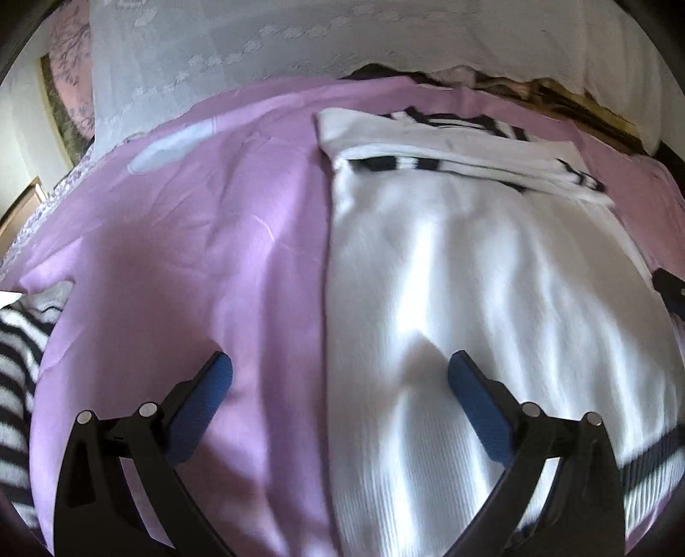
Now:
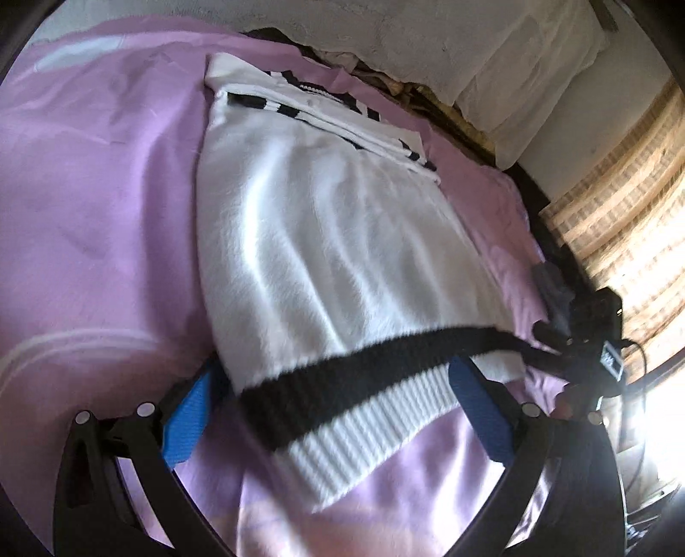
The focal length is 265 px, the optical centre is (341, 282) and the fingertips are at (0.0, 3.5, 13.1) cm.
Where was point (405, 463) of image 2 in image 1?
out of view
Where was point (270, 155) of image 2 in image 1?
[420, 248]
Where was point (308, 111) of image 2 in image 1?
[452, 159]
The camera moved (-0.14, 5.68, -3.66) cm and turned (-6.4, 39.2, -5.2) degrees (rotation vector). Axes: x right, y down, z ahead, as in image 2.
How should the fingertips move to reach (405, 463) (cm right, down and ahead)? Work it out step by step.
Same point in image 1: out of view, so can't triangulate
Estimated depth ≈ 11.6 cm
Right of the camera ≈ 3.5 cm
Down from the camera ≈ 9.8 cm
From the fingertips = (right, down, depth) - fingertips = (3.5, 9.8, 11.6) - (0.0, 3.5, 13.1) = (3.5, 6.3, -1.5) cm
Between the fingers? no
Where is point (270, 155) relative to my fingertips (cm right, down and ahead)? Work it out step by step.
Same point in image 1: (420, 248)
Lens distortion: too large to triangulate
Estimated depth ≈ 17.2 cm
Right of the camera ≈ -5.1 cm
Down from the camera ≈ -9.2 cm
From the fingertips = (right, down, depth) - fingertips = (-5.1, -9.2, 17.2) - (0.0, 3.5, 13.1) = (-5.1, -12.7, 4.1) cm
Between the fingers? no
